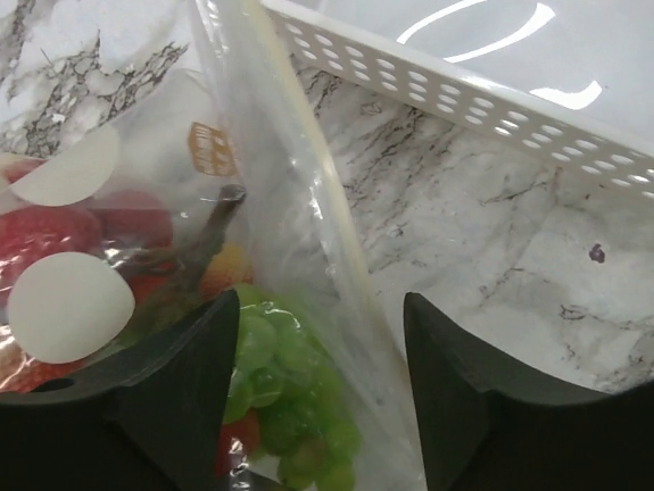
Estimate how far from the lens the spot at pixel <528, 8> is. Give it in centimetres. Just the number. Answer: 23.0
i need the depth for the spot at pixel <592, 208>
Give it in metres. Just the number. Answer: 0.226
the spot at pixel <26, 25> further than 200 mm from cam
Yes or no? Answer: Yes
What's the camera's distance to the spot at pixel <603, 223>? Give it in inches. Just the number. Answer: 8.8
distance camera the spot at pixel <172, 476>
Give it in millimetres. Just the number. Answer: 89
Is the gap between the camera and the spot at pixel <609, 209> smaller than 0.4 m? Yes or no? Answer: Yes
